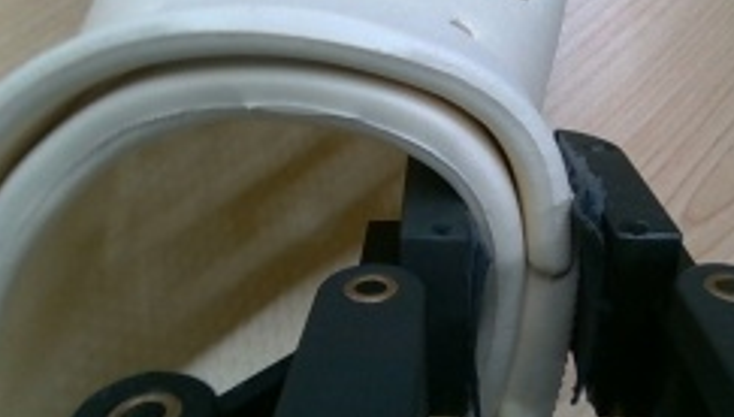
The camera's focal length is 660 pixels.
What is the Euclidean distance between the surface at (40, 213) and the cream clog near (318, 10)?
1.7 in

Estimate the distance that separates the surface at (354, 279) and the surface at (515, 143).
1.1 in

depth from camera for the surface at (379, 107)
3.1 in

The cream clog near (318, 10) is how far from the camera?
3.1 in

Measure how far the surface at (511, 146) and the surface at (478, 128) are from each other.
0.2 in

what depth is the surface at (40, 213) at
3.4 in

